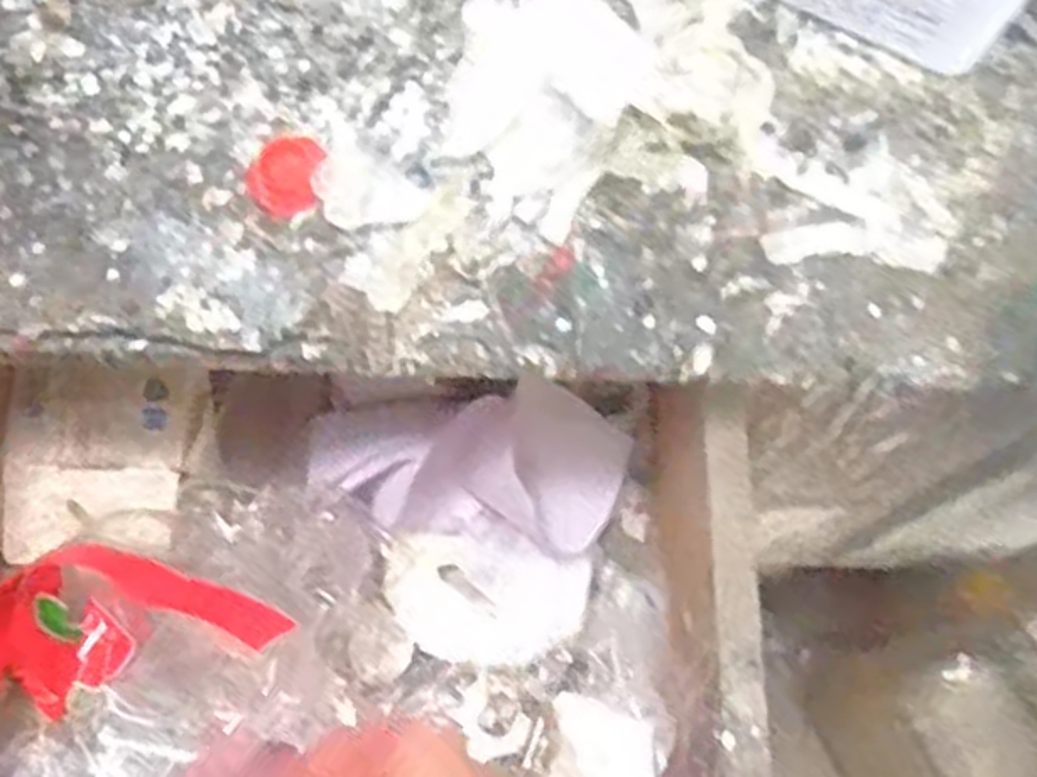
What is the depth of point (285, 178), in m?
0.580
